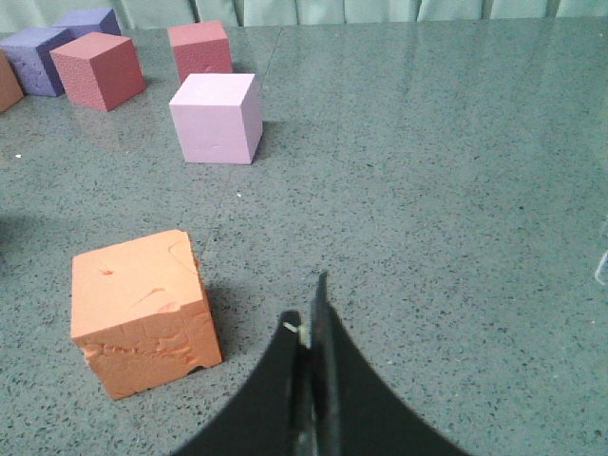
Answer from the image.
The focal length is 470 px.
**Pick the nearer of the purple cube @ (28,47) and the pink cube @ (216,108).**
The pink cube.

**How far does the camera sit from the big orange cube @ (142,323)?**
233 millimeters.

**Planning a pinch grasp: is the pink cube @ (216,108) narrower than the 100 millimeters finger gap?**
Yes.

